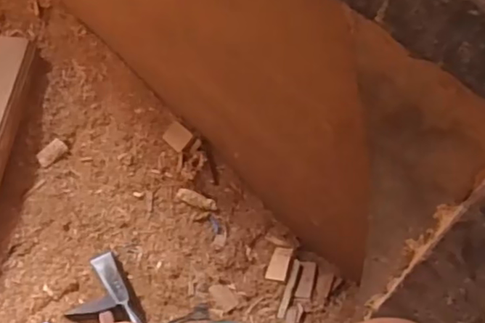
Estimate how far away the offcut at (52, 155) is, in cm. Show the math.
Opposite edges: (38, 164), (66, 143)
Real size: about 5.5 cm
Size in the image = sqrt((66 - 38)^2 + (164 - 143)^2) = 35 px
Focal length: about 570 px
Distance = focal length * real size / size in the image = 570 * 5.5 / 35 = 89.6 cm
